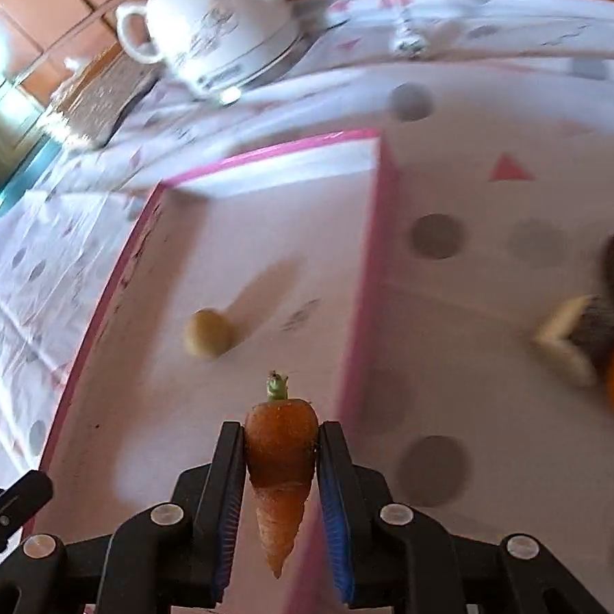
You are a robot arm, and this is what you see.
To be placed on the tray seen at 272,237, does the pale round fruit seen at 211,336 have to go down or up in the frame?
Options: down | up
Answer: up
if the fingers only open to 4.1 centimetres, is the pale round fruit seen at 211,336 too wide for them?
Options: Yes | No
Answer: No
